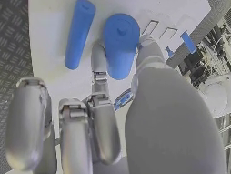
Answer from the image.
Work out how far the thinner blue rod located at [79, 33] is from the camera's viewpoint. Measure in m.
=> 0.079 metres
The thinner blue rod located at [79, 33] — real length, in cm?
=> 4.9 centimetres
